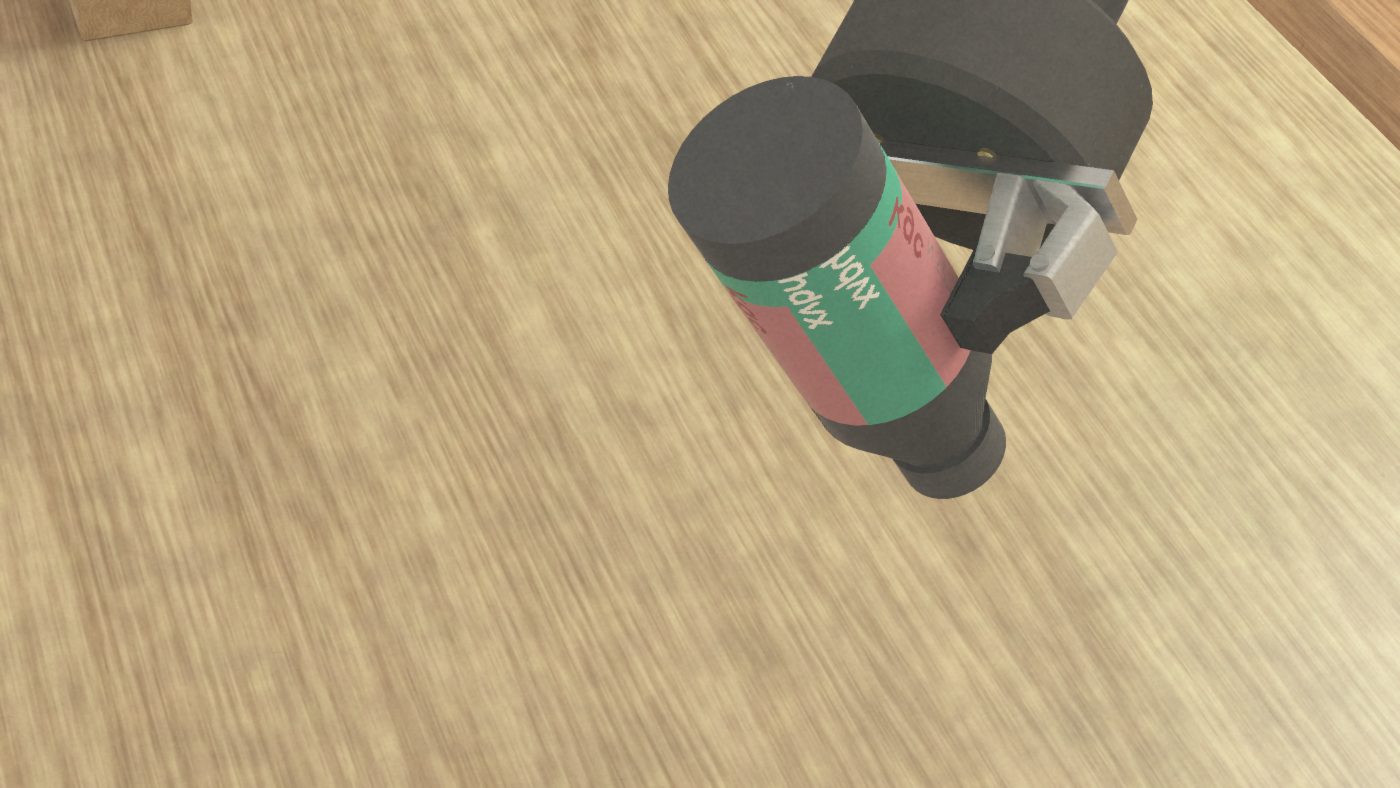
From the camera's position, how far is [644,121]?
246.9 centimetres

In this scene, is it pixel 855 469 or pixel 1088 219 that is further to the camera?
pixel 855 469

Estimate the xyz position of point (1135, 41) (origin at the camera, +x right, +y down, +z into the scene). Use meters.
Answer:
(0.465, -0.376, 2.617)

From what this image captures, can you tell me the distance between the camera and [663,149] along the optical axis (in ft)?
7.983

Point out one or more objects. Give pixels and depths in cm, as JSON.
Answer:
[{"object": "bottle", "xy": [839, 277], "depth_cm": 57.6}]

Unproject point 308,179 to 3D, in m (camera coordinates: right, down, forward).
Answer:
(-0.379, -0.208, 2.374)

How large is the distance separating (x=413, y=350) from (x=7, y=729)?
0.526m

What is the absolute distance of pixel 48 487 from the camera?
79.93 inches

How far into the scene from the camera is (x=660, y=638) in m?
1.923

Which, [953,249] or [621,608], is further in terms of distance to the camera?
[953,249]

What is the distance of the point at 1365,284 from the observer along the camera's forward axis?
7.561 ft

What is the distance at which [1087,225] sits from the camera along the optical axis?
59.8cm

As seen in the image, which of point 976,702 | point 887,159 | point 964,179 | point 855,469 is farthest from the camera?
point 855,469

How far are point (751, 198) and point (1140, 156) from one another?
194.0cm

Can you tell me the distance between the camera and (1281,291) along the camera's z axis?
229.2 cm

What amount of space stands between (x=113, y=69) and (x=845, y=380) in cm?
203.4

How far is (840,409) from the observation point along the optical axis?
0.617 metres

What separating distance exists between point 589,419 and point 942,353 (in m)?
1.519
